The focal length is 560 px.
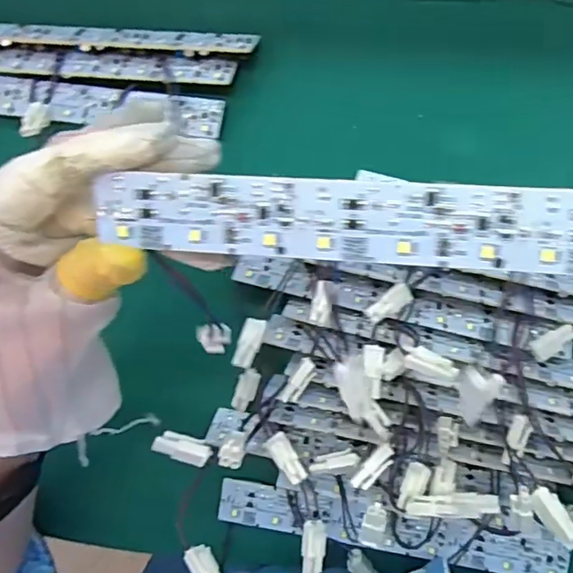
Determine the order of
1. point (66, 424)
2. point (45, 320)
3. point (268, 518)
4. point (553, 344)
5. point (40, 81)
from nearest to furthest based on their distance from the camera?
point (45, 320)
point (66, 424)
point (553, 344)
point (268, 518)
point (40, 81)

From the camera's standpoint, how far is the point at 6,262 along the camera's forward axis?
0.624 feet

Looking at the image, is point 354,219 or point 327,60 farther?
point 327,60

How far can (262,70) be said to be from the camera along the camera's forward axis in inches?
13.57

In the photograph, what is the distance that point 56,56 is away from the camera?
0.365m

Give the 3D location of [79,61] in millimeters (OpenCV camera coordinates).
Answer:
(-128, -141, 359)

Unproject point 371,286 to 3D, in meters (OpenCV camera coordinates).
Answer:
(0.050, 0.000, 0.318)

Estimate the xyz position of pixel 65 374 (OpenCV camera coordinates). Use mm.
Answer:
(-78, 31, 208)

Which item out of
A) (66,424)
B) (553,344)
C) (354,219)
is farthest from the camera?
(553,344)

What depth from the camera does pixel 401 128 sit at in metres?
0.343

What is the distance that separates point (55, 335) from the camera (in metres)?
0.199

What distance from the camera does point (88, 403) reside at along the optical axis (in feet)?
0.759

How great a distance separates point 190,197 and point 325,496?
0.668 ft

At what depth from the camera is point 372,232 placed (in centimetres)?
16.1

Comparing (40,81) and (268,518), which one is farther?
(40,81)

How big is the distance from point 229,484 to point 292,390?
7.2 centimetres

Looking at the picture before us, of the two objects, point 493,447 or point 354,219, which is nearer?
point 354,219

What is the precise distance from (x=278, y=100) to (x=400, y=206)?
212 millimetres

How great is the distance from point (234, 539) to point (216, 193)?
248 millimetres

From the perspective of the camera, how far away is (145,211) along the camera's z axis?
0.583 feet

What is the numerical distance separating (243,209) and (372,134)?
0.659 ft

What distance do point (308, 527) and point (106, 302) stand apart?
168 millimetres

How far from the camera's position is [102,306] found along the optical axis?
0.202m
